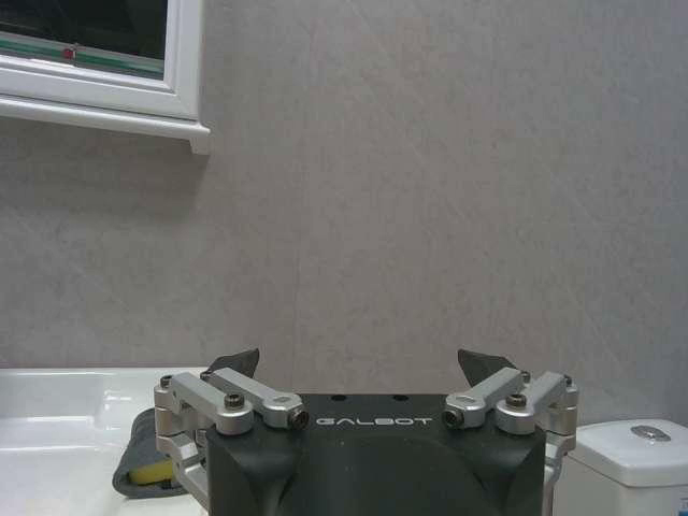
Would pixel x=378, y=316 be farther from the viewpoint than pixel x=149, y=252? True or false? true
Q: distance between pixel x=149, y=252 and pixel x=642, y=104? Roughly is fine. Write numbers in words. one hundred fourteen centimetres
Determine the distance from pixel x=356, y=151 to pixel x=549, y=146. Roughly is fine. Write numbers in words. forty-five centimetres
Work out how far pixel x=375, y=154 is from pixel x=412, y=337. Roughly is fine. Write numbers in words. thirty-seven centimetres
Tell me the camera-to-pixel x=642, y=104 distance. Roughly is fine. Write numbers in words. ninety-nine centimetres
